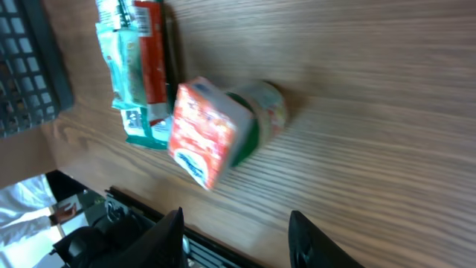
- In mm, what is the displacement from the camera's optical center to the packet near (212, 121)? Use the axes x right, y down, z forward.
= -16, -8, 162
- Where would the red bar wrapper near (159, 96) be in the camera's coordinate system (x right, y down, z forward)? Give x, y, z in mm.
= -100, -49, 318
